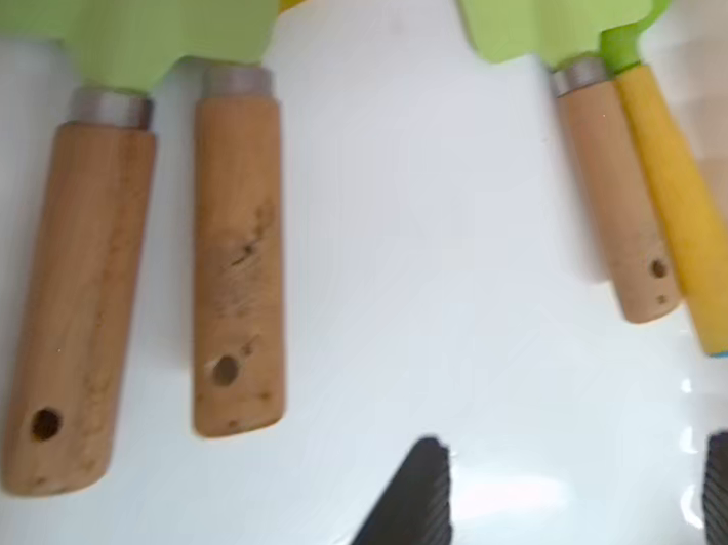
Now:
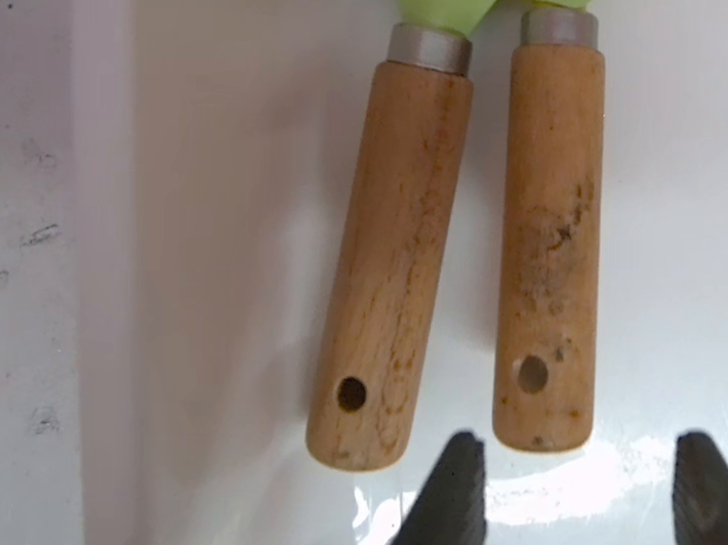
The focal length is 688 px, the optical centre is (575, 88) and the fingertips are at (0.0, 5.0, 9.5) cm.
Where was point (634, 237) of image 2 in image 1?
[317, 245]
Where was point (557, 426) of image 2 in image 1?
[249, 408]
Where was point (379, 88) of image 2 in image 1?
[61, 146]
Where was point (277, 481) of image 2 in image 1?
out of view
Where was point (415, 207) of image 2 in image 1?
[103, 246]
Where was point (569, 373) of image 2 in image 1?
[259, 363]
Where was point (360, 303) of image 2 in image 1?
[49, 340]
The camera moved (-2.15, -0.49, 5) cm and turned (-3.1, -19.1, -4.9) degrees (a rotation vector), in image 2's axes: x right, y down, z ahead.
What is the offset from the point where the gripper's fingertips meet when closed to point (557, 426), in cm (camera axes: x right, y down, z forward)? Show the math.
In image 1: (249, 408)
Lens distortion: small
Without the rotation = (249, 408) rotated by (3.1, 19.1, 4.9) degrees = (482, 320)
Disparity in y = 320 - 426 = -106 px
Pixels from centre = 320 - 88 = 232 px
Depth = (focal length · move down - pixels from centre · move ahead) / disparity = (688 · (-0.49) - 232 · 5) / (-106) = (-337.12 - 1160) / (-106) = -1497.12 / (-106) = 14.1 cm
Right of the camera ≈ -0.4 cm
Down from the camera ≈ 6.5 cm
Offset = (right, down, depth) - fingertips = (-0.4, 6.5, 14.1) - (0.0, 5.0, 9.5) = (-0.4, 1.5, 4.6) cm
Between the fingers? no
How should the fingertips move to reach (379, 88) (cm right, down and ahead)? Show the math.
In image 1: (61, 146)
Lens distortion: small
Without the rotation = (61, 146) rotated by (3.1, 19.1, 4.9) degrees = (355, 74)
Disparity in x = 355 - 379 = -24 px
Pixels from centre = 355 - 575 = -220 px
Depth = (focal length · move right - pixels from centre · move ahead) / disparity = (688 · (-2.15) - (-220) · 5) / (-24) = (-1479.2 - (-1100)) / (-24) = -379.2 / (-24) = 15.8 cm
Right of the camera = (x - centre x) · depth / focal length = (379 - 575) · 15.8 / 688 = -4.5 cm
Down from the camera = (y - centre y) · depth / focal length = (88 - 88) · 15.8 / 688 = 0.0 cm
Offset = (right, down, depth) - fingertips = (-4.5, 0.0, 15.8) - (0.0, 5.0, 9.5) = (-4.5, -5.0, 6.3) cm
Between the fingers? no
